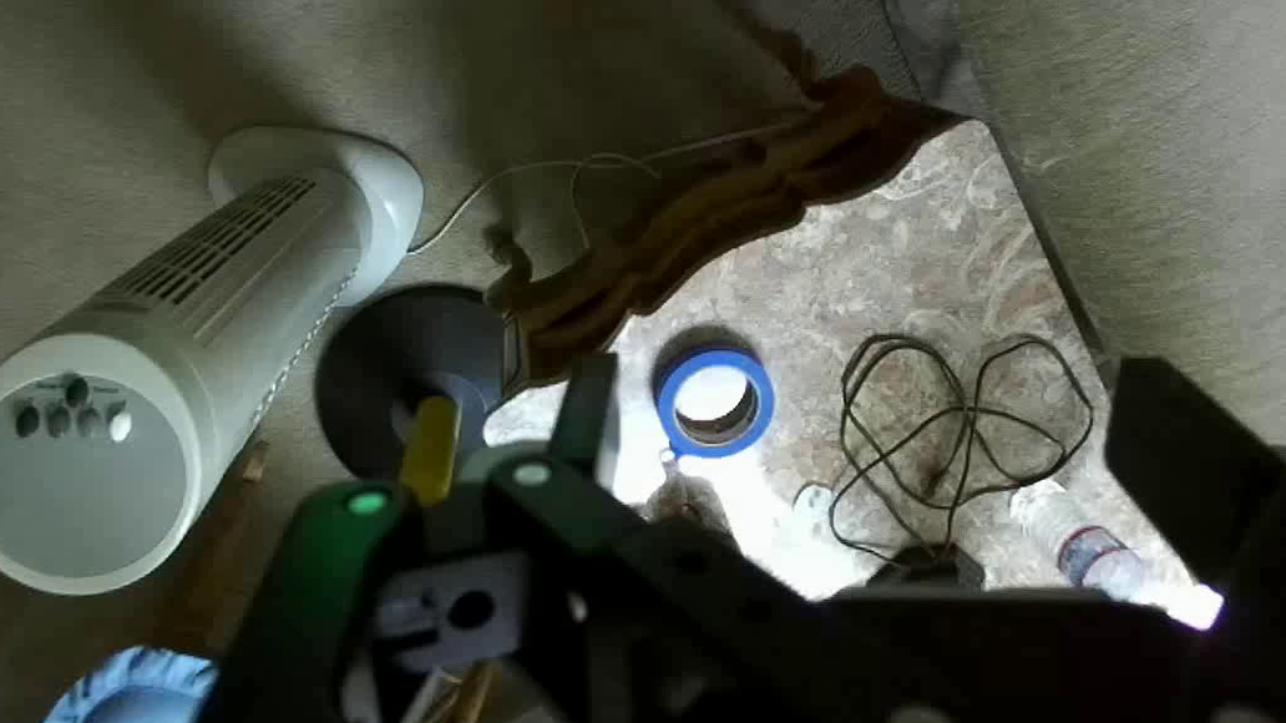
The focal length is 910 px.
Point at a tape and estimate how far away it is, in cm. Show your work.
Pixel: (723, 435)
Endpoints: (656, 402), (774, 402)
Apparent size = 774 - 656 = 118 px
Real size ≈ 10.7 cm
Distance from the camera = focal length × real size / apparent size = 910 × 10.7 / 118 = 82.5 cm
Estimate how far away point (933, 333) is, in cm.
85.3
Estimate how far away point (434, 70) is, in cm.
128.7
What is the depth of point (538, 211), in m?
1.370
